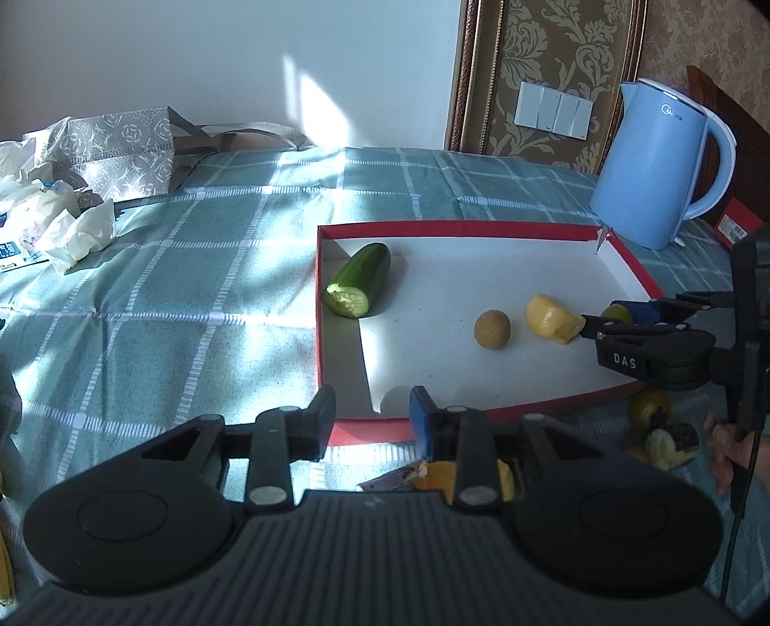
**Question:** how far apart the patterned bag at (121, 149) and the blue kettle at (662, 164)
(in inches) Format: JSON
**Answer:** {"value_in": 28.9}

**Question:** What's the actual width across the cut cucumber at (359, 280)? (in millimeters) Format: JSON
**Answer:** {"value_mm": 32}

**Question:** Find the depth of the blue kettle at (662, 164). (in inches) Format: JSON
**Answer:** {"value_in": 13.4}

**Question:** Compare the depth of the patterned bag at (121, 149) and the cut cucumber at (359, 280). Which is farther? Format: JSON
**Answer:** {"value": "patterned bag"}

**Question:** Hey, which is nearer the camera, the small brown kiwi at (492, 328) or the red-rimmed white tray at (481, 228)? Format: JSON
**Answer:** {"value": "small brown kiwi"}

